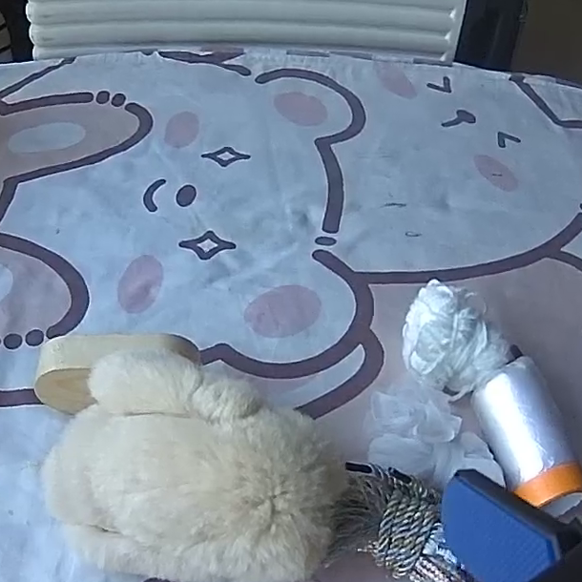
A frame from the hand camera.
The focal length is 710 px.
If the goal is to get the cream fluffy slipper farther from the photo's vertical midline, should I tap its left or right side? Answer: Right.
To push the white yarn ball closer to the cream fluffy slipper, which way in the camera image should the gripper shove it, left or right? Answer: Left.
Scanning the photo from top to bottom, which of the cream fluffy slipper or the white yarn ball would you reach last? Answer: The cream fluffy slipper.
